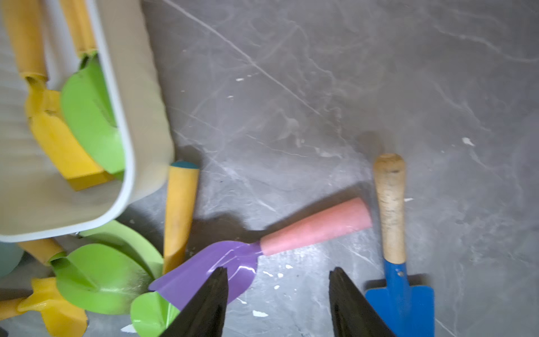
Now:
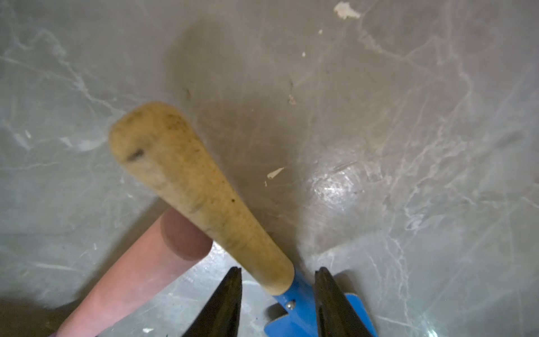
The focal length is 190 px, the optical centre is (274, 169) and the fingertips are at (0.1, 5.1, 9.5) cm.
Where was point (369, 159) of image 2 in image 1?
[459, 210]
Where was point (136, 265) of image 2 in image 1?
[343, 216]
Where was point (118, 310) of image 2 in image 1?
[317, 237]
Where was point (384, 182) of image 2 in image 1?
[463, 226]
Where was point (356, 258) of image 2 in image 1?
[434, 267]
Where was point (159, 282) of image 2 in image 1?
[349, 229]
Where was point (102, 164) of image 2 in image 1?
[326, 165]
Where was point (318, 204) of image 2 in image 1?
[424, 225]
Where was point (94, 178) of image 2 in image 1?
[318, 169]
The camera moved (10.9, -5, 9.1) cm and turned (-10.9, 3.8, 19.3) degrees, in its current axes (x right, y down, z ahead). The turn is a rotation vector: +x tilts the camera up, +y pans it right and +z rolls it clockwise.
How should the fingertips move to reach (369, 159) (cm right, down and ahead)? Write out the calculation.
Same point in image 1: (459, 210)
Lens distortion: small
Corrected for the turn = (459, 210) rotated by (10.9, -3.8, -19.3) degrees = (434, 115)
Disparity in x = 434 - 369 = 65 px
Pixels from centre = 434 - 274 = 160 px
Depth = (focal length * move right - pixels from centre * move ahead) / disparity = (190 * 10.9 - 160 * 9.1) / 65 = (2071 - 1456) / 65 = 615 / 65 = 9.5 cm
Right of the camera = (x - centre x) * depth / focal length = (369 - 274) * 9.5 / 190 = 4.8 cm
Down from the camera = (y - centre y) * depth / focal length = (159 - 169) * 9.5 / 190 = -0.5 cm
From the fingertips = (right, down, depth) - fingertips = (4.8, -0.5, 9.5) - (0.1, 5.1, 9.5) = (4.7, -5.6, 0.0) cm
Would the fingertips close on that exact spot? no
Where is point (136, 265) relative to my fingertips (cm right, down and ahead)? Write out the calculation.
Same point in image 1: (343, 216)
Lens distortion: small
Corrected for the turn = (343, 216) rotated by (10.9, -3.8, -19.3) degrees = (333, 157)
Disparity in x = 333 - 136 = 197 px
Pixels from centre = 333 - 274 = 59 px
Depth = (focal length * move right - pixels from centre * move ahead) / disparity = (190 * 10.9 - 59 * 9.1) / 197 = (2071 - 536.9) / 197 = 1534.1 / 197 = 7.8 cm
Right of the camera ≈ -5.7 cm
Down from the camera ≈ 3.7 cm
From the fingertips = (right, down, depth) - fingertips = (-5.7, 3.7, 7.8) - (0.1, 5.1, 9.5) = (-5.8, -1.4, -1.7) cm
Would the fingertips close on that exact spot? no
